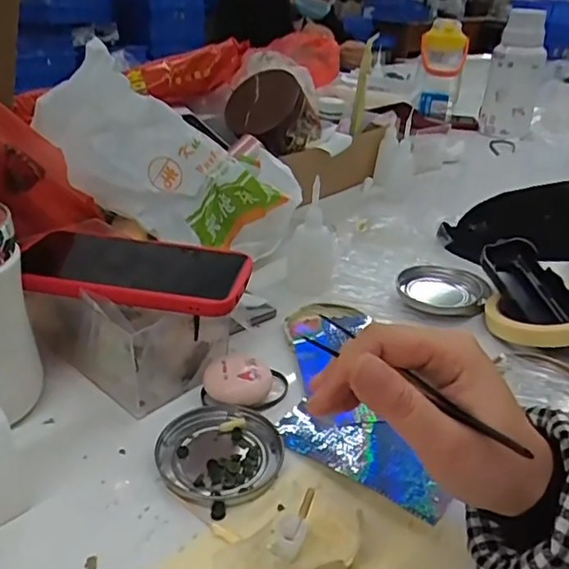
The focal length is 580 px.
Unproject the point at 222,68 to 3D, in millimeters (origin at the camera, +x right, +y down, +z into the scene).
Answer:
(-81, -284, 763)

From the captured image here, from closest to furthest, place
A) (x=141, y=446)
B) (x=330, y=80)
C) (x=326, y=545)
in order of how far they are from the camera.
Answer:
(x=326, y=545) → (x=141, y=446) → (x=330, y=80)

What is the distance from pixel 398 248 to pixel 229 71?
1.090ft

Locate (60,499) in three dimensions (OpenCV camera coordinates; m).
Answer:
(-0.130, 0.125, 0.338)

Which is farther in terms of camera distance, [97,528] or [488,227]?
[488,227]

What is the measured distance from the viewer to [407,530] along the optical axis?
0.335 meters

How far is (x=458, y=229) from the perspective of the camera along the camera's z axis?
0.706 m

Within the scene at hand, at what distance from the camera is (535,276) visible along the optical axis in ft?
1.774

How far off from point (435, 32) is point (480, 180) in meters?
0.537

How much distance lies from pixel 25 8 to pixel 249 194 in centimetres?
233.2

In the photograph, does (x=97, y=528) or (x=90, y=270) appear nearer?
(x=97, y=528)

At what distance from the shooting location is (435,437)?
25.1 cm

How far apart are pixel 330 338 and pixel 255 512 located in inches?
6.58

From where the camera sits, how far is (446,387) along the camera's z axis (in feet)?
0.892

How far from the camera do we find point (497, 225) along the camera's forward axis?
681 millimetres

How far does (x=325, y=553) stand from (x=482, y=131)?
1115mm

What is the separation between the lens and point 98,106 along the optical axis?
0.487 meters

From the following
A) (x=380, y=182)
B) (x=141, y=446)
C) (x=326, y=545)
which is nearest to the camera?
(x=326, y=545)

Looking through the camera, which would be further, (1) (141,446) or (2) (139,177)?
(2) (139,177)

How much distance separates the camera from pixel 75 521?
326mm

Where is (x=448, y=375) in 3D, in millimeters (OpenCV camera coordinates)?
(76, 43, 271)

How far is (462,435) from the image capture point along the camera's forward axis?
25.2 centimetres

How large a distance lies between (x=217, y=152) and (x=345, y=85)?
653 millimetres
